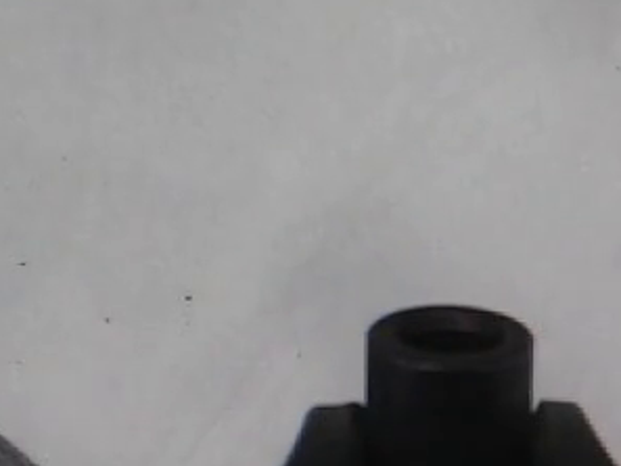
(1) Let me know the depth of the point at (289, 168). I need it in centimeters. Leave out the unit.
Solution: 29.6
(2) Let me know the depth of the point at (555, 21). I need it in centimeters. Leave out the unit.
Solution: 28.2
(3) Could you estimate how far the point at (567, 264) is from the camera? I need it in centimeters. Leave out the unit.
Solution: 27.7
(4) At what distance from the camera does the point at (293, 377) appear? I need it in centimeters. Leave out the unit.
Solution: 29.1
(5) From this vantage point, how far off is the point at (124, 295)? I need it in centimeters. Leave out the unit.
Solution: 30.3
(6) Find the depth of the point at (559, 341). I need it in centimeters. Leave out the unit.
Solution: 27.6
(7) Can you measure the point at (289, 168) to the point at (555, 21)? I need it in centimeters. Leave out the unit.
Solution: 8.6
(8) Tell me the distance from the viewpoint to the point at (1, 255). I need it in centimeters. Leave out the unit.
Solution: 31.2
